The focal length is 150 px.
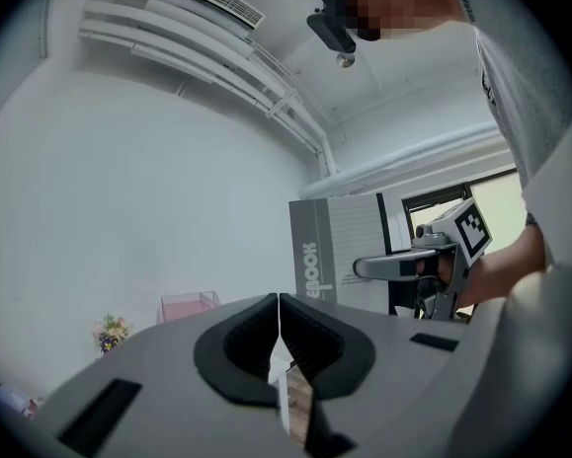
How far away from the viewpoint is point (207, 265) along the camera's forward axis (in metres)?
0.889

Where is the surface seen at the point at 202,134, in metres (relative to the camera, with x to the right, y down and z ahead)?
(-0.655, -0.746, 0.944)

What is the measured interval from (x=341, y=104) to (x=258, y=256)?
2.154 m

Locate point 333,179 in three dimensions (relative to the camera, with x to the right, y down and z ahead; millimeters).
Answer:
(507, -525, 1504)

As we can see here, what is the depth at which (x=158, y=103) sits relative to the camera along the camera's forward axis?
665mm

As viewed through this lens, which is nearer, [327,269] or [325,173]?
[327,269]

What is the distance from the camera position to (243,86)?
92.1 centimetres

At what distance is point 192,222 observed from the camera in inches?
33.37

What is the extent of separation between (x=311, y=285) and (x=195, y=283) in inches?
35.24

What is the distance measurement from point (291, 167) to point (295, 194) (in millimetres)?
371

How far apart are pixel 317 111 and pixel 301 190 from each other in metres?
1.076

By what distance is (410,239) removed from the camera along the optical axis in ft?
4.655

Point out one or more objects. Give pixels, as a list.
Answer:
- pink see-through desk organizer [189,305]

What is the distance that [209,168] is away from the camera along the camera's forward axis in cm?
97.9

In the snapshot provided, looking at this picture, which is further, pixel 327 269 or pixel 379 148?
pixel 379 148

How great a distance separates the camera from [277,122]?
5.639 ft

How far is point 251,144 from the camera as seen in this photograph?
4.346 feet

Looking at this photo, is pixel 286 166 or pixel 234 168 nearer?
pixel 234 168
